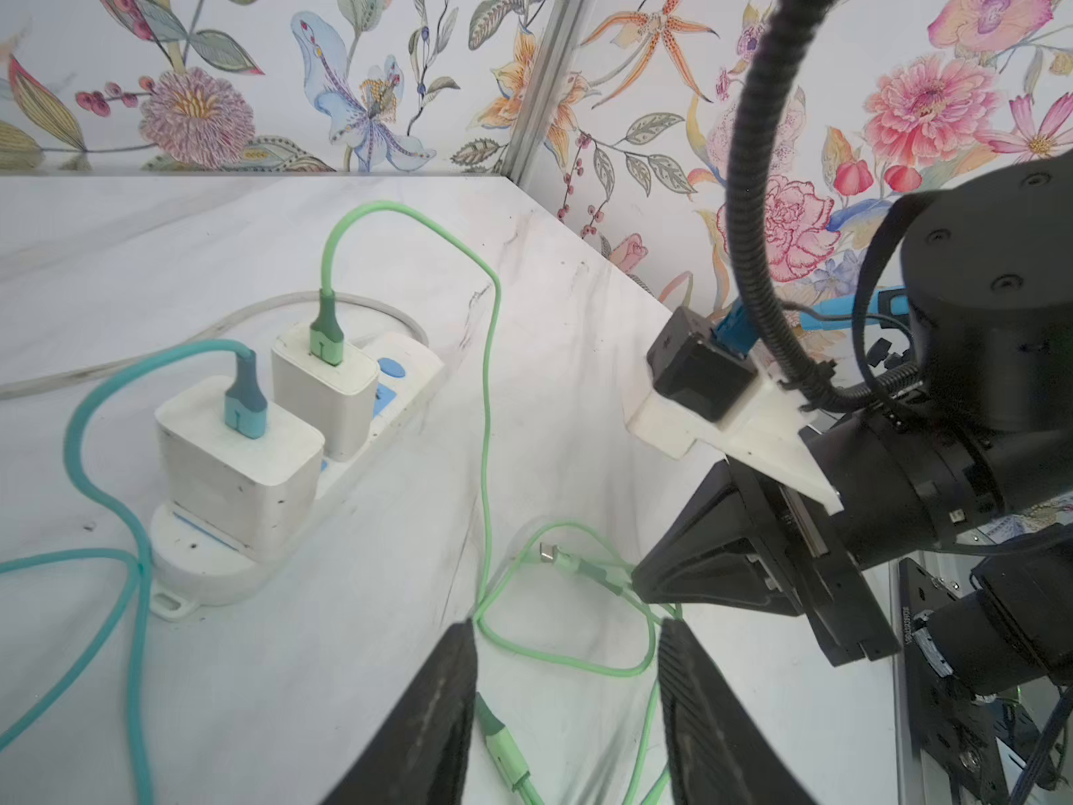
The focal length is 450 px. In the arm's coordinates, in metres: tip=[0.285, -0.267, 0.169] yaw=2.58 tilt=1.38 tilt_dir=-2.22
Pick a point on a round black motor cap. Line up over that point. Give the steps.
Round black motor cap: pixel (1020, 237)
Where the gripper would land: below the image
Error right in the image ≈ 0.094 m
Error up in the image ≈ 0.083 m
Image right, in the arm's axes = (cos(yaw), sin(yaw)) = (cos(2.58), sin(2.58)) = (-0.846, 0.533)
Image up, in the arm's axes = (-sin(yaw), cos(yaw)) = (-0.533, -0.846)
Move = error right × image right + error up × image up = 0.094 × (-0.846, 0.533) + 0.083 × (-0.533, -0.846) = (-0.124, -0.020) m
New position = tip + move = (0.285, -0.267) + (-0.124, -0.020) = (0.161, -0.287) m
Distance to move = √((-0.124)² + (-0.020)²) = 0.126 m
Lined up before moving (within 0.02 m)? 0.126 ≥ 0.02, so no
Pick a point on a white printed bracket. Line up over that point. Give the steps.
White printed bracket: pixel (754, 433)
Where the gripper would land: below the image
Error right in the image ≈ 0.073 m
Error up in the image ≈ 0.084 m
Image right, in the arm's axes = (cos(yaw), sin(yaw)) = (cos(2.58), sin(2.58)) = (-0.846, 0.533)
Image up, in the arm's axes = (-sin(yaw), cos(yaw)) = (-0.533, -0.846)
Move = error right × image right + error up × image up = 0.073 × (-0.846, 0.533) + 0.084 × (-0.533, -0.846) = (-0.107, -0.032) m
New position = tip + move = (0.285, -0.267) + (-0.107, -0.032) = (0.178, -0.299) m
Distance to move = √((-0.107)² + (-0.032)²) = 0.112 m
Lined up before moving (within 0.02 m)? 0.112 ≥ 0.02, so no
